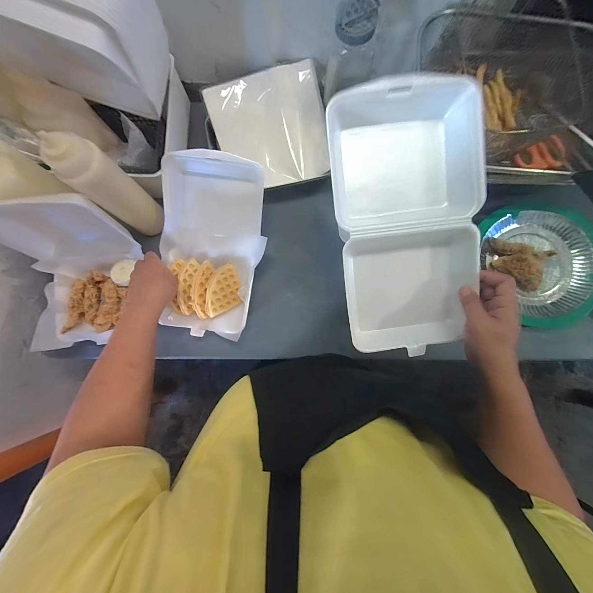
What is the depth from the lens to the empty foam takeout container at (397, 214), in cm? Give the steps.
Edges: (402, 74), (420, 356)
Physical span across the view ≈ 39.3 cm
Span in the image = sqrt((420 - 402)^2 + (356 - 74)^2) = 283 px
Focal length ≈ 250 px
Distance from the camera = focal length * physical span / span in the image = 250 * 39.3 / 283 = 34.7 cm
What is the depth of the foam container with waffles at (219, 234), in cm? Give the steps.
Edges: (204, 150), (199, 337)
Physical span across the view ≈ 36.4 cm
Span in the image = sqrt((204 - 199)^2 + (337 - 150)^2) = 187 px
Distance from the camera = focal length * physical span / span in the image = 250 * 36.4 / 187 = 48.7 cm
